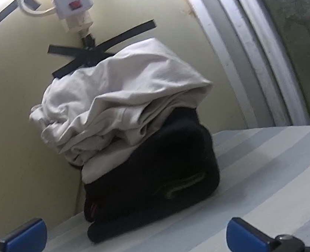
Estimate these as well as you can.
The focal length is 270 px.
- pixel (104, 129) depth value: 33.4 cm
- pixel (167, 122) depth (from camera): 30.7 cm
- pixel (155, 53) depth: 33.5 cm
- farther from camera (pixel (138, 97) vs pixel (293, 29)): Pixel (293, 29)
